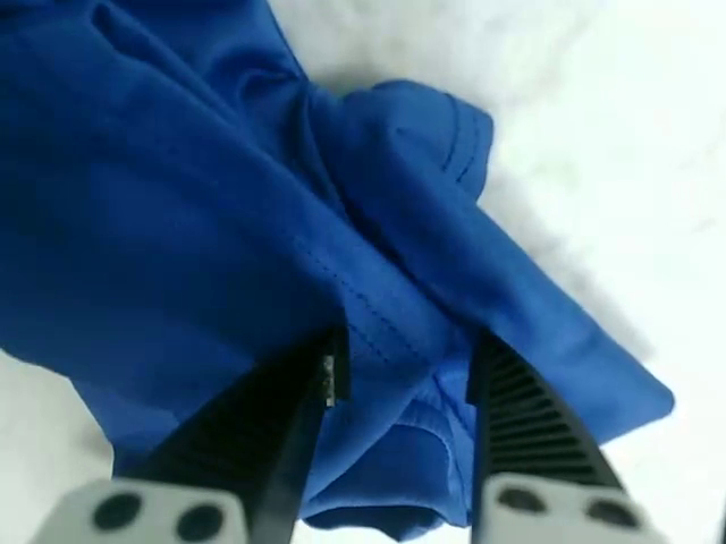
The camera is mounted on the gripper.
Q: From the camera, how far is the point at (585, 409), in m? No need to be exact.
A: Close to 0.14 meters.
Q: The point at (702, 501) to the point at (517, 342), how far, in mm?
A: The distance is about 102 millimeters.
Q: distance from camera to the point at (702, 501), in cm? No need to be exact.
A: Its depth is about 17 centimeters.
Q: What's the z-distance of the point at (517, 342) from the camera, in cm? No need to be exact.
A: Looks like 13 centimeters.
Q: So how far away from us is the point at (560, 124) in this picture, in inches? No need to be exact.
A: It's roughly 5 inches from the lens.
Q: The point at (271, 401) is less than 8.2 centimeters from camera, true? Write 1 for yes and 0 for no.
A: 0
